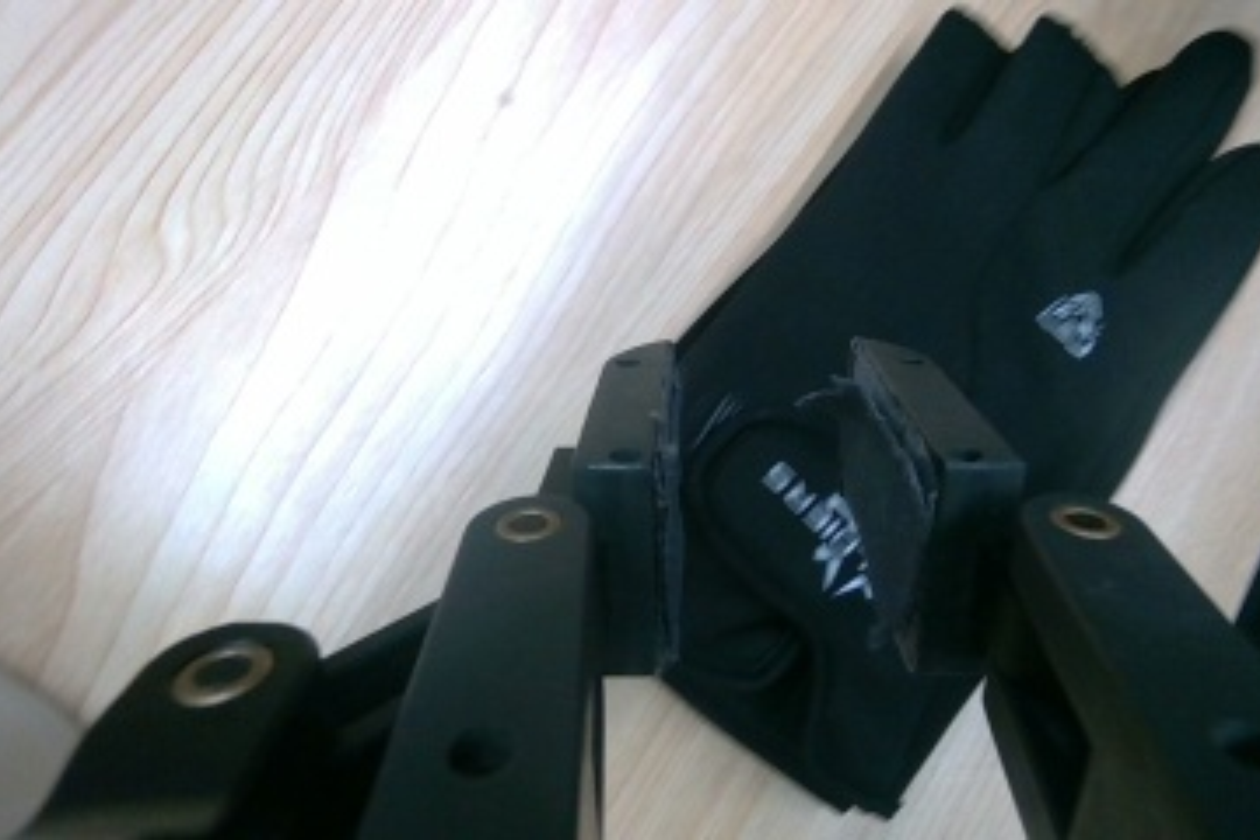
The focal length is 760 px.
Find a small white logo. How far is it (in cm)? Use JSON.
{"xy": [827, 516], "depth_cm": 16.6}
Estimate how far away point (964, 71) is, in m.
0.198
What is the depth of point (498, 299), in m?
0.194
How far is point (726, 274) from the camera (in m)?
0.201
